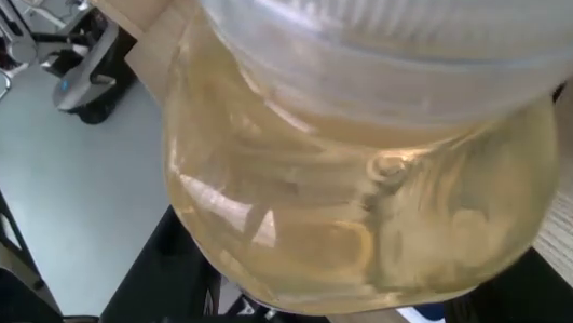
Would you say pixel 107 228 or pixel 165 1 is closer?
pixel 165 1

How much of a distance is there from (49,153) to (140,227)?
0.913 metres

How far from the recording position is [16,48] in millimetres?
1555

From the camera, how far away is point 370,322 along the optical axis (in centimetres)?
33.7

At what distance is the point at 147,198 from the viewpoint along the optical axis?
153.3 cm

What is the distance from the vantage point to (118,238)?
1.525 meters

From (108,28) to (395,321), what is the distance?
1.811 meters

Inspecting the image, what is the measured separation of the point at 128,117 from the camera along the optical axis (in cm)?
178.6

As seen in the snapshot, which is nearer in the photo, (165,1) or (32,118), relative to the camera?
(165,1)

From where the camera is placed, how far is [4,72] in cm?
253.8

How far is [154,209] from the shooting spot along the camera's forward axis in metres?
1.494

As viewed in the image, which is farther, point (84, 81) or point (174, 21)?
point (84, 81)

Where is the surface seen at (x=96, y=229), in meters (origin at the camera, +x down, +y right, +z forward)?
(0.309, -0.861, 1.598)

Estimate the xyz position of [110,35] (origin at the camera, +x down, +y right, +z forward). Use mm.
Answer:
(-589, -819, 1647)

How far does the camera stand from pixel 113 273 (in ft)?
4.811

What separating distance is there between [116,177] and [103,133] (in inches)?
12.09

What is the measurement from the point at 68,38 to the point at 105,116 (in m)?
0.398
